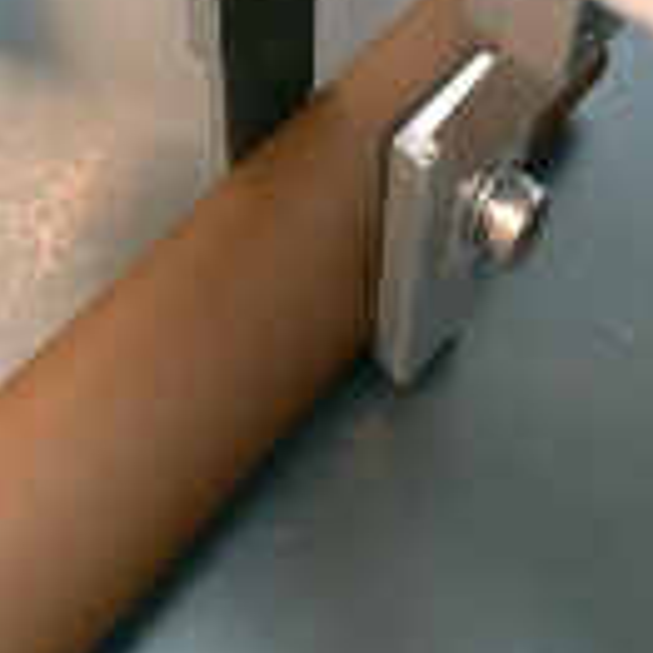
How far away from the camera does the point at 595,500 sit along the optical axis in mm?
135

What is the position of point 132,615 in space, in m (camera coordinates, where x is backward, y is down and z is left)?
(-0.124, 0.035, 0.032)

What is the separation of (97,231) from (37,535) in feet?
0.214

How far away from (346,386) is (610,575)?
0.051 metres

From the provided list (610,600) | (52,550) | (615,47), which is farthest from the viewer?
(615,47)

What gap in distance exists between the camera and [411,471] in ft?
0.447

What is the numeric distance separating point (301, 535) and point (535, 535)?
0.040 meters

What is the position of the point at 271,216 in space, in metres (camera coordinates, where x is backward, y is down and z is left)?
(-0.128, -0.013, 0.009)

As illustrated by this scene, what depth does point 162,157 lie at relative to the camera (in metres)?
0.168

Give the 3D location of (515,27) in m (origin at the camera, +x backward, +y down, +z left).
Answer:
(-0.108, -0.030, -0.026)

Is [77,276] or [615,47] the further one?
[615,47]

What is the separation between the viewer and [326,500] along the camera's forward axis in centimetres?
13.4

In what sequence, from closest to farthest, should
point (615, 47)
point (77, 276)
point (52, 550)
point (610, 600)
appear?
point (52, 550) < point (610, 600) < point (77, 276) < point (615, 47)

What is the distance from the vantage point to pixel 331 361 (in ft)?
0.436

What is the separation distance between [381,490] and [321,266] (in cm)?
3.1

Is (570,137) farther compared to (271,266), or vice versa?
(570,137)

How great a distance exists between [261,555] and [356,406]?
27 millimetres

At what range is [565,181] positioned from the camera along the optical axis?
0.167 meters

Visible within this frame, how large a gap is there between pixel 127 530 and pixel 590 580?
0.247ft

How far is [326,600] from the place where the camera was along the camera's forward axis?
0.413 feet

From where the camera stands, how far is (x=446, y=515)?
133mm

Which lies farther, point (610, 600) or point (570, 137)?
point (570, 137)

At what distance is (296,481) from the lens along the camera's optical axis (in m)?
0.135
